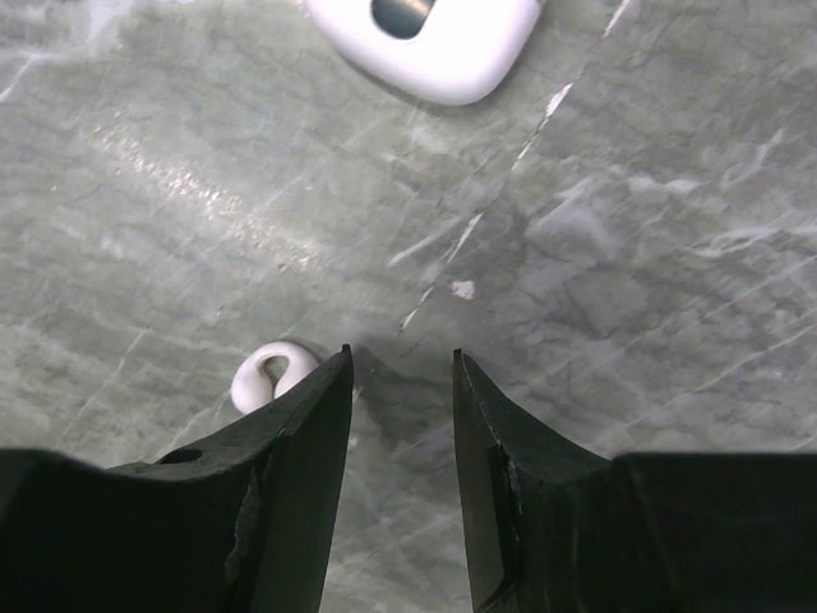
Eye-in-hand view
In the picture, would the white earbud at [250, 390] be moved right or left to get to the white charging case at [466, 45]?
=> Right.
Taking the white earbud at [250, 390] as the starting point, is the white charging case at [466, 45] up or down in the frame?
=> Up.
